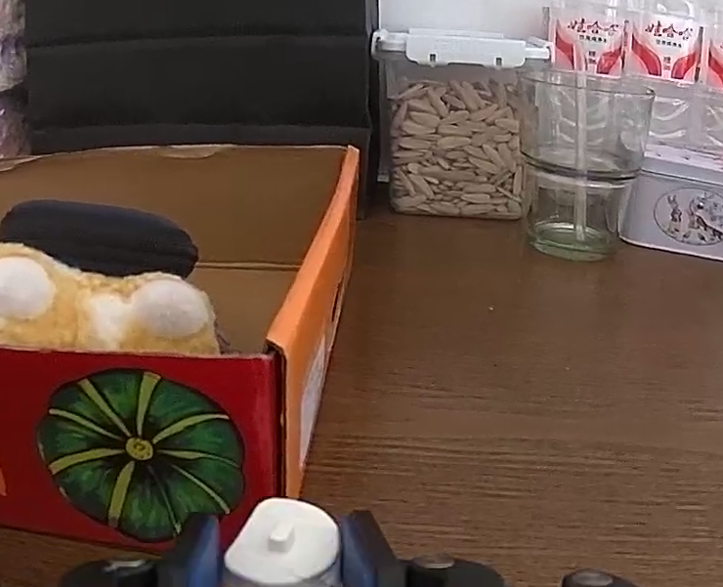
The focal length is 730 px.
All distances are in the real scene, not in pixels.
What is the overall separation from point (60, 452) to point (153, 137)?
1.131ft

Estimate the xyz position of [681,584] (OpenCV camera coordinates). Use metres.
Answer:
(0.097, 0.083, 0.188)

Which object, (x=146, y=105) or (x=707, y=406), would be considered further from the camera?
(x=146, y=105)

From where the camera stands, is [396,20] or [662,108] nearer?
[662,108]

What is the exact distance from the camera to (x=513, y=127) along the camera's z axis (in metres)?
0.462

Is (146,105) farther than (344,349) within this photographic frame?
Yes

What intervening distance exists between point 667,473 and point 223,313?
0.694 ft

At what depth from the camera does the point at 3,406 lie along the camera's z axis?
0.174 m

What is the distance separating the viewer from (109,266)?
0.225m

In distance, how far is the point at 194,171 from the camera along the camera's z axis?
1.222 ft

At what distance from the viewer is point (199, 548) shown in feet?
0.337

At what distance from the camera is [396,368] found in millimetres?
302

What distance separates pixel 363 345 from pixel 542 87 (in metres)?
0.206

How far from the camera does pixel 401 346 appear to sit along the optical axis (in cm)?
31.9

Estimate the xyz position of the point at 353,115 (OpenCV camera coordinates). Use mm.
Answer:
(-4, -115, 462)

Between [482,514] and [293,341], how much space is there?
0.089 metres

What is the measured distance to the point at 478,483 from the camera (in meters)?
0.232
